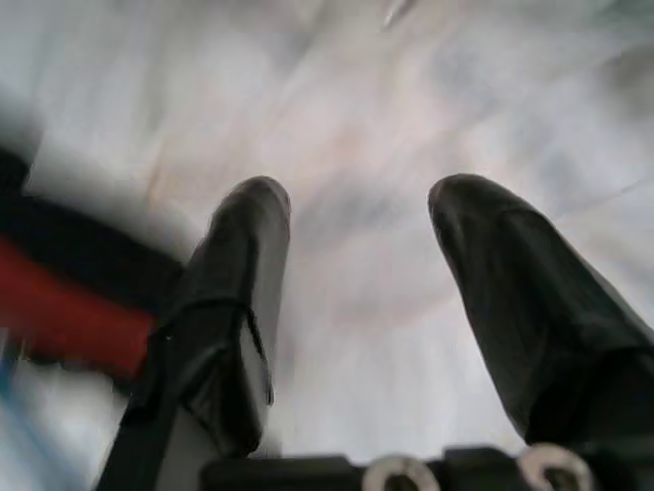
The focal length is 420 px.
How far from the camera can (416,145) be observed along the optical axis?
0.95m

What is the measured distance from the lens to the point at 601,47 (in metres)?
0.93

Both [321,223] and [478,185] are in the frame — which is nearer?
[478,185]

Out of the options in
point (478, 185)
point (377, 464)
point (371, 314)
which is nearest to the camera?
point (377, 464)

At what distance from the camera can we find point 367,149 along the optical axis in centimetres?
95.6

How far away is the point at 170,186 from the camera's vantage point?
906 millimetres

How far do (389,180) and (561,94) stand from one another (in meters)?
0.46

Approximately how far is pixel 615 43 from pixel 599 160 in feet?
0.86

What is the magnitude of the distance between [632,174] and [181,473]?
1094 mm

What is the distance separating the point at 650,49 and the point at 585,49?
122mm

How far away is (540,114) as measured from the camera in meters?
0.95

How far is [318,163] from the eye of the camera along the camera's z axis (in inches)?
37.48

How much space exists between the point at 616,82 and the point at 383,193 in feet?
1.95

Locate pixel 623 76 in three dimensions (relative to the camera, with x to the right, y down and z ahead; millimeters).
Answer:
(671, -363, 928)

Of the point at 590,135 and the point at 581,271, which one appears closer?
the point at 581,271

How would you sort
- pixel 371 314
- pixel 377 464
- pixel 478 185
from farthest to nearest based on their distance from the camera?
pixel 371 314 > pixel 478 185 > pixel 377 464

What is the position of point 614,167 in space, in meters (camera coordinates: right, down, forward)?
(0.632, -0.154, 0.899)

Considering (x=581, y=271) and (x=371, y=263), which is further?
(x=371, y=263)

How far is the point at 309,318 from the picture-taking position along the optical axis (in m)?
0.85

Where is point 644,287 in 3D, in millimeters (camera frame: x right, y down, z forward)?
(648, 103, 835)

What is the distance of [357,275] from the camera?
2.847 feet

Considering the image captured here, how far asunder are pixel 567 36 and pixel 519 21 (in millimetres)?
111

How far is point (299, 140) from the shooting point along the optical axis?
97.9 cm
